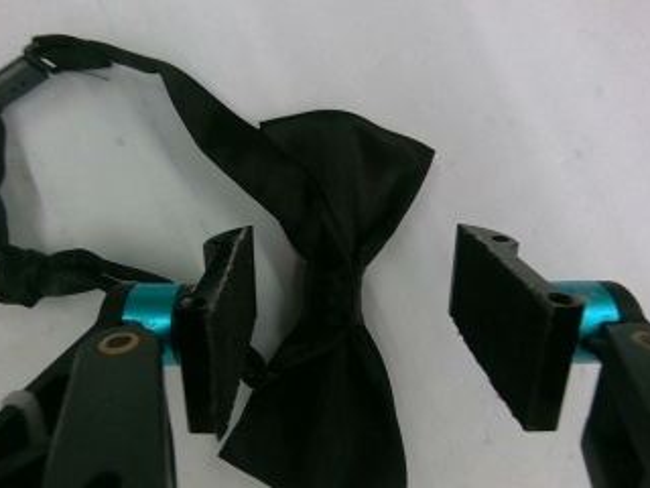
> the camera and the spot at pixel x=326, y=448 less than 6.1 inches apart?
Yes
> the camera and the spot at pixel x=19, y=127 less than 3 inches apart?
No
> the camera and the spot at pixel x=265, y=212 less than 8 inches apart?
Yes
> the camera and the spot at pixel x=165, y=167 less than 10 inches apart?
Yes
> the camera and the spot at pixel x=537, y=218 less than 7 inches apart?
Yes
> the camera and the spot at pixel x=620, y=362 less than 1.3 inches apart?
No
